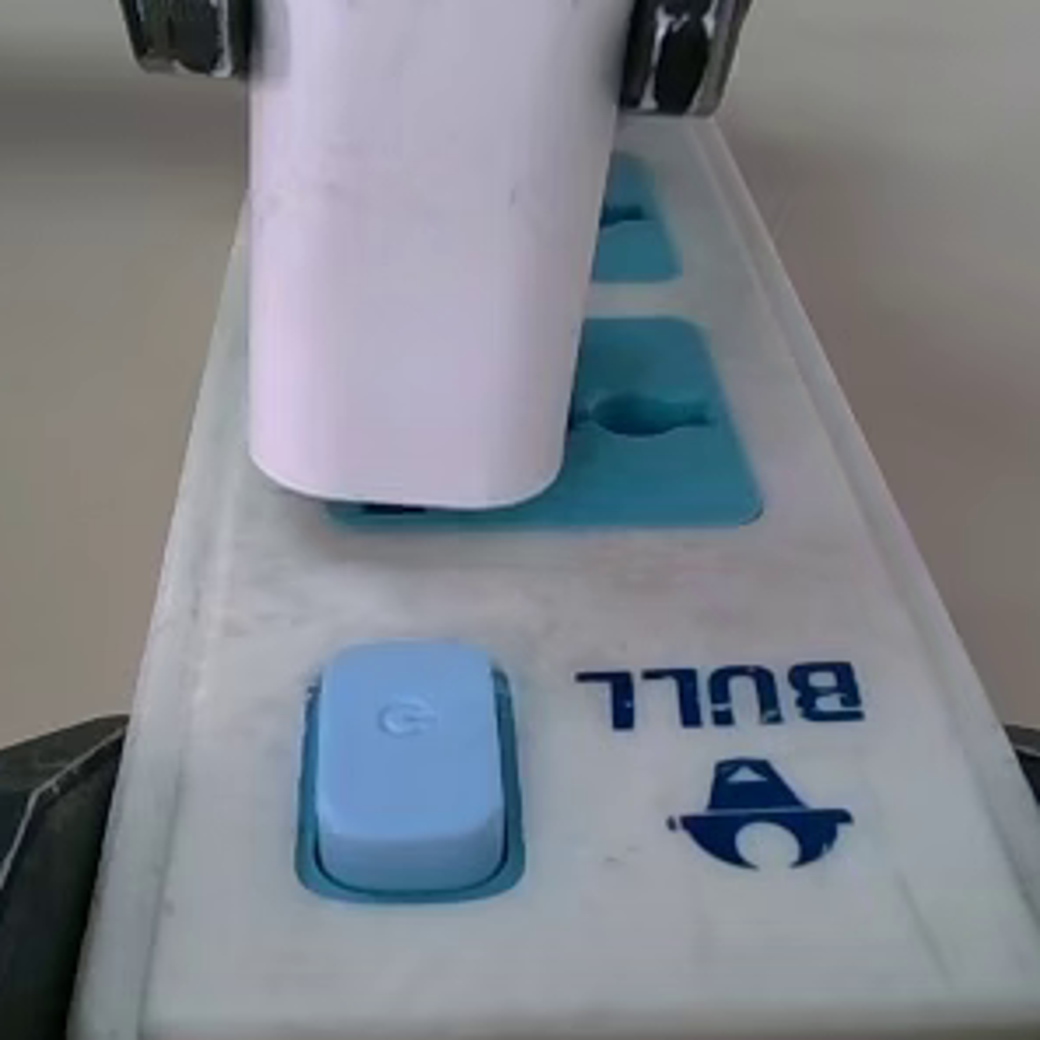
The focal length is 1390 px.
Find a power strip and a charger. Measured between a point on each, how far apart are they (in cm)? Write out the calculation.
Power strip: at (744, 950), depth ≈ 7.2 cm
Charger: at (411, 183), depth ≈ 8.2 cm
Gap in the image plane ≈ 4.6 cm
Depth gap = 8.2 − 7.2 = 1.0 cm
Straight-line distance = √(gap in the image plane² + depth gap²) = √(4.6² + 1.0²) = 4.7 cm
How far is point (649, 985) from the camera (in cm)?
7.0
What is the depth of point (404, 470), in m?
0.094
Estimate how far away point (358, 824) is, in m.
0.075
